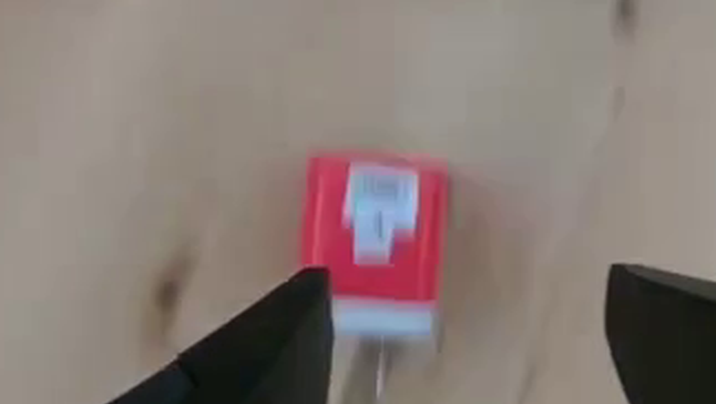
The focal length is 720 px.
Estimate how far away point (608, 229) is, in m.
0.193
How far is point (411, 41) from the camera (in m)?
0.189
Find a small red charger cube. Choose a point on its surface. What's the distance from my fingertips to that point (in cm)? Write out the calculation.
Where the fingertips would meet: pixel (465, 294), depth ≈ 10.9 cm
Small red charger cube: pixel (377, 196), depth ≈ 15.4 cm
Ahead = object depth - fingertip depth = 15.4 - 10.9 = 4.5 cm
Right of the fingertips ≈ -1.4 cm
Down from the fingertips ≈ -1.3 cm
Total distance = √(ahead² + right² + down²) = √(4.5² + (-1.4)² + (-1.3)²) = 4.9 cm
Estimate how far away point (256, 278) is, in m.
0.184
